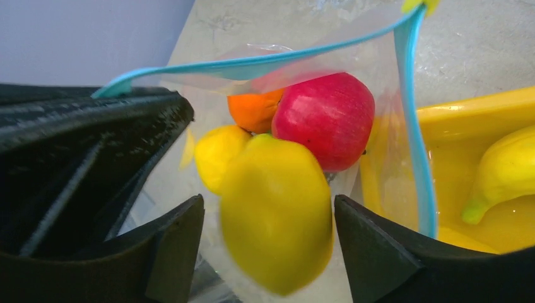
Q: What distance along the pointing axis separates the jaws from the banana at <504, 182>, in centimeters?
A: Around 1.9 centimeters.
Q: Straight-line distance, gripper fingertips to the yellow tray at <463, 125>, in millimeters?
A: Around 152 millimeters.
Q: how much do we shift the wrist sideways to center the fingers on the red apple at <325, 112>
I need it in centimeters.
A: Right 3.7 centimeters.
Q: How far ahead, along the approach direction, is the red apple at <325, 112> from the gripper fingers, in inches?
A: Around 2.3 inches.
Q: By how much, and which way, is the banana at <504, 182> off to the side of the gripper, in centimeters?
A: Right 14.5 centimeters.
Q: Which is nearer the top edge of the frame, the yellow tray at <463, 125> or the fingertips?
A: The yellow tray at <463, 125>.
